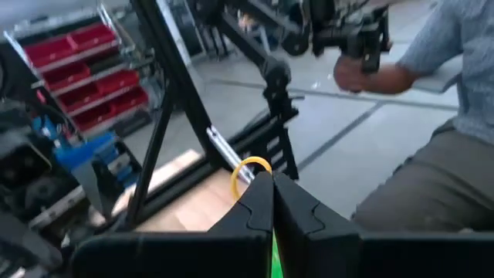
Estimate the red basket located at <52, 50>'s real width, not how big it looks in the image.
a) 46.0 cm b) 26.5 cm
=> b)
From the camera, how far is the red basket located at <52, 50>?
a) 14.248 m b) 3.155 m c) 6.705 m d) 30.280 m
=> b)
